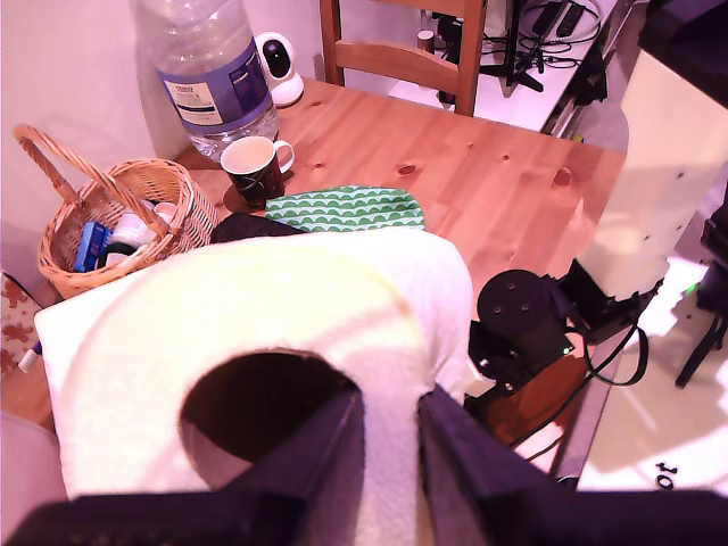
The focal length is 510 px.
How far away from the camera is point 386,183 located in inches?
31.75

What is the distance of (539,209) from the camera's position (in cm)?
73.5

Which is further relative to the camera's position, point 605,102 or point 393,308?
point 605,102

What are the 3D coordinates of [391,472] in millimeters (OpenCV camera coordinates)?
(5, 44, 117)

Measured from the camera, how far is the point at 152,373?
0.123 meters

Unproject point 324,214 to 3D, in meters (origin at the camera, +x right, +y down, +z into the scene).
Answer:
(-0.066, -0.091, 0.721)

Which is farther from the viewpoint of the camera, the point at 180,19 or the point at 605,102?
the point at 605,102

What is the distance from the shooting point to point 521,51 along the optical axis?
1.555 m

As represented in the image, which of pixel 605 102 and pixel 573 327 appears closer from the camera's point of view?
pixel 573 327

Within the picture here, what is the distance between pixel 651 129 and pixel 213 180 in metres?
0.691

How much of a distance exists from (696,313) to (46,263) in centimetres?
77.6

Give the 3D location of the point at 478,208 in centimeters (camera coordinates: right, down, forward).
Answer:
(15.5, -10.3, 75.1)

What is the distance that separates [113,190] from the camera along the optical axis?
1.858 feet

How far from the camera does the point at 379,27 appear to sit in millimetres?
1273

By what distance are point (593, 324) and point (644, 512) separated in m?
0.428

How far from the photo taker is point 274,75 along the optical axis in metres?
0.919

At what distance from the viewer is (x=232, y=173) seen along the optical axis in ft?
2.443

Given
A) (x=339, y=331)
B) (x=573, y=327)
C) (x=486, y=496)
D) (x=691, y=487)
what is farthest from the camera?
(x=691, y=487)

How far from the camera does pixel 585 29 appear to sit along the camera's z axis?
1.589m

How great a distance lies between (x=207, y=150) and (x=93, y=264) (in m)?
0.270

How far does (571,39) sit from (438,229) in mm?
1169

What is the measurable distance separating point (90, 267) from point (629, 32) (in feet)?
7.085

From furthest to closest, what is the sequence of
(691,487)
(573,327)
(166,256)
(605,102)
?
(605,102), (166,256), (691,487), (573,327)
